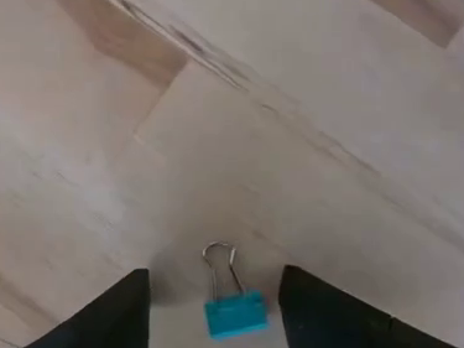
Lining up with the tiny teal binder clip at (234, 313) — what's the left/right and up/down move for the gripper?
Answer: 0.2 cm right / 0.3 cm down
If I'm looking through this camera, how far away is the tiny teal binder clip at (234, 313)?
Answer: 10.3 cm
